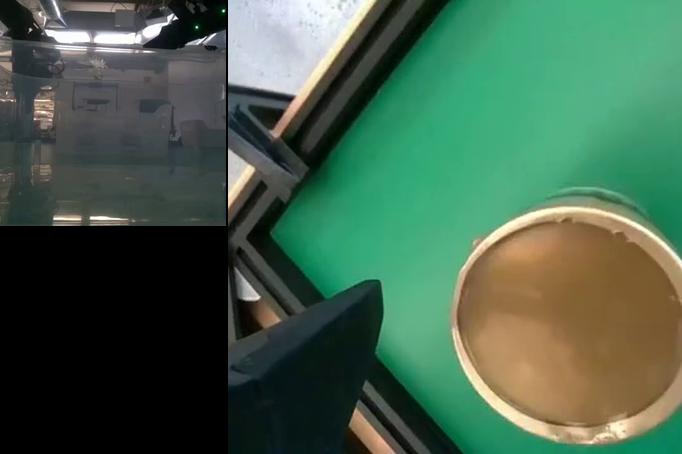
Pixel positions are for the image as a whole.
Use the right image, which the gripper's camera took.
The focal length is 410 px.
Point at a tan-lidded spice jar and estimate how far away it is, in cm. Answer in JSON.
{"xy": [580, 331], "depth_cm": 9.3}
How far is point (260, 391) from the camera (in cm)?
6.0
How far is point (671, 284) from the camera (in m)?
0.087
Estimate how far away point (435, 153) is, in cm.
21.5
